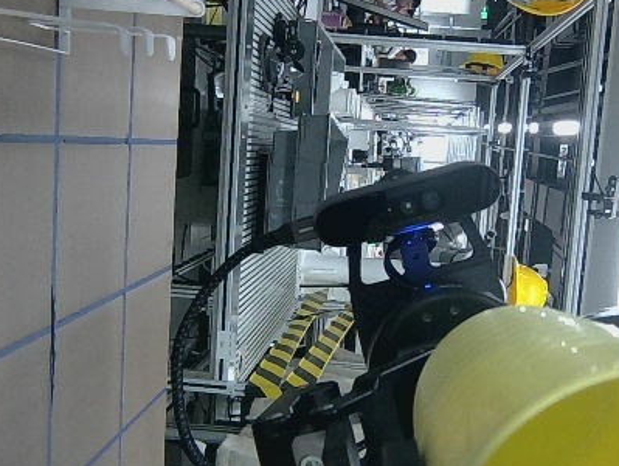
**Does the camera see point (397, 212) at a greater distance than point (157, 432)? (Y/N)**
N

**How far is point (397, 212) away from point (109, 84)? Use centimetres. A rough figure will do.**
84

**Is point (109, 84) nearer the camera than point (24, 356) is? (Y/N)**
N

